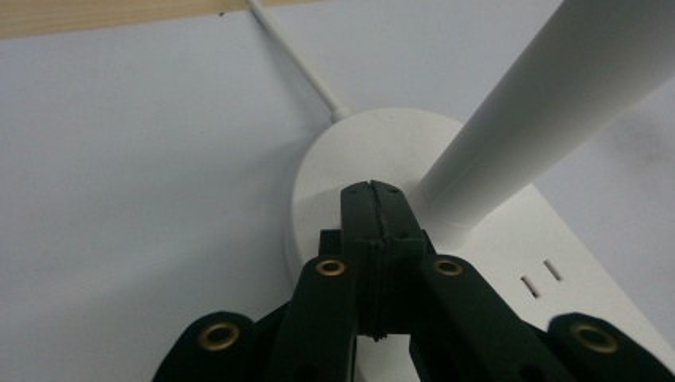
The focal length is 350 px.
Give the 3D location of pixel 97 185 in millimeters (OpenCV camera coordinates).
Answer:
(-93, -2, 133)

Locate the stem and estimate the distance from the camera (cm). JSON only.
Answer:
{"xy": [550, 102], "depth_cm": 6.4}

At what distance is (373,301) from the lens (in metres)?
0.078

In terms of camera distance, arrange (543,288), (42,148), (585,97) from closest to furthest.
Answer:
(585,97) → (543,288) → (42,148)

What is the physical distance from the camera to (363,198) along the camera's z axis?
9.3cm

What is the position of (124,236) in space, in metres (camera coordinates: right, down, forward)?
(-0.079, 0.017, 0.127)

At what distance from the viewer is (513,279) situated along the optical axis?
11.5cm

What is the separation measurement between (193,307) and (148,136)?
7.6cm

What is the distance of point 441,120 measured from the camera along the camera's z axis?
0.473 ft

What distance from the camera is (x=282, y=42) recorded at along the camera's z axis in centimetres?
18.4

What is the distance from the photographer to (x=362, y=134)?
132mm

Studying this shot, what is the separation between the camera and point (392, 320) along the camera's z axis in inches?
3.09

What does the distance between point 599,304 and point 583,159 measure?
113mm

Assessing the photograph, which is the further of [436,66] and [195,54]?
[436,66]

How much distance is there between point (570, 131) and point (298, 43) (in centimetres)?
16.1

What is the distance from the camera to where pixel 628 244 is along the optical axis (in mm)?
176

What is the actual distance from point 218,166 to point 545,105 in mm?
122

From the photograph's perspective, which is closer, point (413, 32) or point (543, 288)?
point (543, 288)
